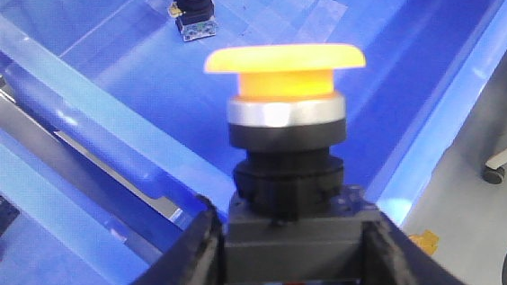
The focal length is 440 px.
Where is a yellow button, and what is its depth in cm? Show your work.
Pixel: (289, 71)
Opposite edges: (284, 45), (287, 98)
Size in the image = sqrt((287 - 284)^2 + (98 - 45)^2) = 53 px
Actual size ≈ 1.3 cm
Depth = focal length * actual size / size in the image = 440 * 1.3 / 53 = 10.8 cm
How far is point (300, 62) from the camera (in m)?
0.103
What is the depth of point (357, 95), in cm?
42.8
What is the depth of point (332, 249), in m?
0.108
